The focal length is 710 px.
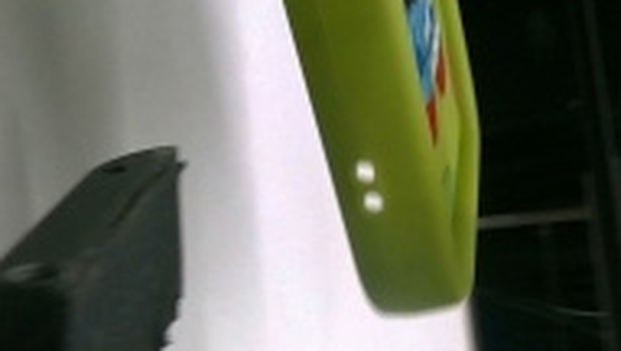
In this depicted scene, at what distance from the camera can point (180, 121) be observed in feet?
0.61

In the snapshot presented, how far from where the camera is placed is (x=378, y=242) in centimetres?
9.7

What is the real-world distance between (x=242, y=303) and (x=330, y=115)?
4.89 inches

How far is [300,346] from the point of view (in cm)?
23.5

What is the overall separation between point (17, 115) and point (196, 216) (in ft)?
0.20

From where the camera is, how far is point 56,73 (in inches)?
5.78

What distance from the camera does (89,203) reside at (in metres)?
0.08

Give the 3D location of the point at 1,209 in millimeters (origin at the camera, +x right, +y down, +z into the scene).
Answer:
(-56, 6, 132)

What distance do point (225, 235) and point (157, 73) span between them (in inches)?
1.97

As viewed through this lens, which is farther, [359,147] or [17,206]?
[17,206]

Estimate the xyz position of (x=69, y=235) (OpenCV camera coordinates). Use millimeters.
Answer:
(-24, 6, 72)

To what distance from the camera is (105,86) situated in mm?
160

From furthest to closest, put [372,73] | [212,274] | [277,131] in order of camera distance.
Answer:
[277,131]
[212,274]
[372,73]

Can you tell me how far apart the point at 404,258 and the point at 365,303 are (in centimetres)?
19.9

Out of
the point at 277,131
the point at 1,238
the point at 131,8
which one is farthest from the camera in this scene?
the point at 277,131

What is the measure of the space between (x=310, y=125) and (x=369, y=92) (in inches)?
6.82

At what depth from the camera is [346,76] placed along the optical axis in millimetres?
88

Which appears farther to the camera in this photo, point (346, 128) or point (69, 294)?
point (346, 128)

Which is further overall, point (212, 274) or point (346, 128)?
point (212, 274)

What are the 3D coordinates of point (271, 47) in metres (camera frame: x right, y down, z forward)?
(-0.013, -0.044, 0.239)

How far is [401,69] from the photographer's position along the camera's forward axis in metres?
0.09

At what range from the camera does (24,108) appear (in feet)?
0.45
